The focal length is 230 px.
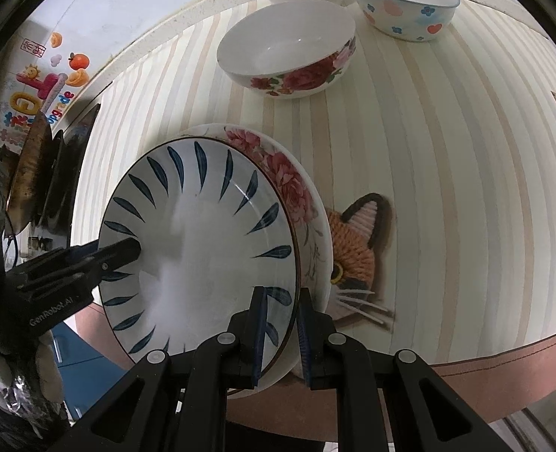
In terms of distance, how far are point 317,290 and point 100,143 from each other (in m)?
0.428

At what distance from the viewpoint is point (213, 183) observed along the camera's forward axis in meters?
0.146

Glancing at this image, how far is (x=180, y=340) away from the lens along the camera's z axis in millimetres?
149

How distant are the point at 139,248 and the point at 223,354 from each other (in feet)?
0.446

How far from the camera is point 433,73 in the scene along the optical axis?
0.460 ft

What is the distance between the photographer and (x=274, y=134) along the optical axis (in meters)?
0.183

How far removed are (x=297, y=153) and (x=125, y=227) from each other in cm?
14.9

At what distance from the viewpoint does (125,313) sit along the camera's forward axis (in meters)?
0.153

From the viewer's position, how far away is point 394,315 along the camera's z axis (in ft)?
0.443

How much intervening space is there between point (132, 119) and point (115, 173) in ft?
0.283

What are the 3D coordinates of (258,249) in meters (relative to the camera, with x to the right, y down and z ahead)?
(-0.011, 0.014, 0.135)

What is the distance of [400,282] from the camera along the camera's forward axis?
0.450ft

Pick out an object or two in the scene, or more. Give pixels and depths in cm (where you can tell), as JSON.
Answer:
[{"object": "rose-patterned white plate", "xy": [304, 190], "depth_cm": 11.6}, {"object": "rose bowl", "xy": [288, 52], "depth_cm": 19.3}, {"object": "woven cat coaster", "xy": [356, 250], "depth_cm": 15.0}, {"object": "blue-leaf plate", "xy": [199, 234], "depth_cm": 15.4}, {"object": "heart-and-flower bowl", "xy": [408, 6]}, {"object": "dark pan", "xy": [30, 168]}]

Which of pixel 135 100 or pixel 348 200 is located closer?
pixel 348 200

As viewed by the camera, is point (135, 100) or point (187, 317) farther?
point (135, 100)

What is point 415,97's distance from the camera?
145mm

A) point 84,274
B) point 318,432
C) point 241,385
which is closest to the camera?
point 241,385

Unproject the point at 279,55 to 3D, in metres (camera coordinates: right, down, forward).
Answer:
(0.001, -0.178, 0.196)
